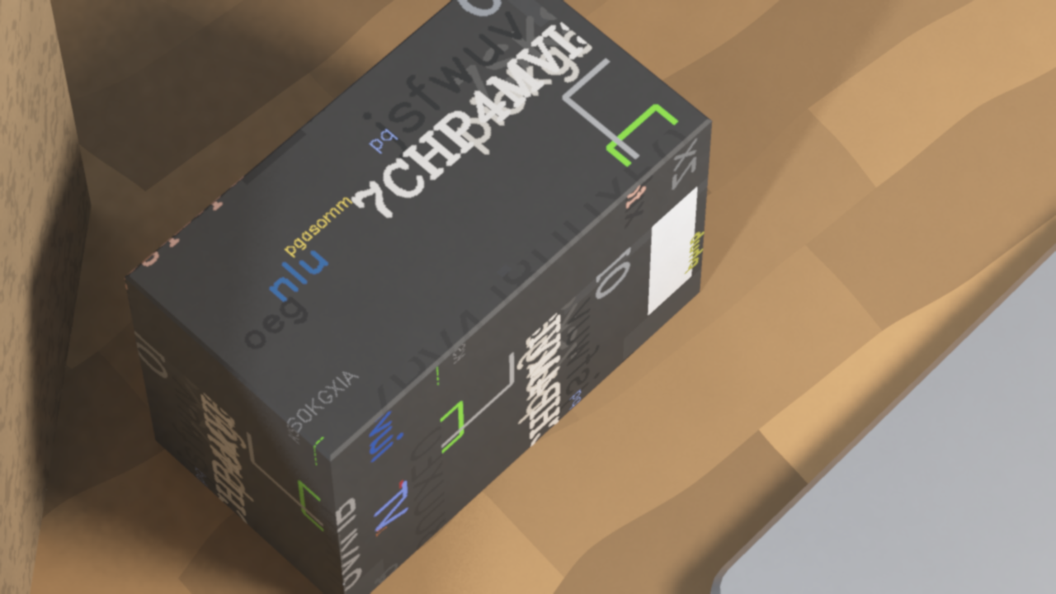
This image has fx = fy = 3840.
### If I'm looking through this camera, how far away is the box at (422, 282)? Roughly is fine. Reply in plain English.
I'd say 84cm.

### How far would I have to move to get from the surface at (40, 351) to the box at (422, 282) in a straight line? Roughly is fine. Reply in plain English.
Straight line: 10cm.

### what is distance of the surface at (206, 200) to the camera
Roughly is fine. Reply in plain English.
95cm.

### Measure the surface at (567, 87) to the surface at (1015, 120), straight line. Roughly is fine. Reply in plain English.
The distance is about 14cm.

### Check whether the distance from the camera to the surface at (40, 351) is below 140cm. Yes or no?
Yes

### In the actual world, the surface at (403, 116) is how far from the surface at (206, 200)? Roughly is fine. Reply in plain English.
Roughly 10cm.

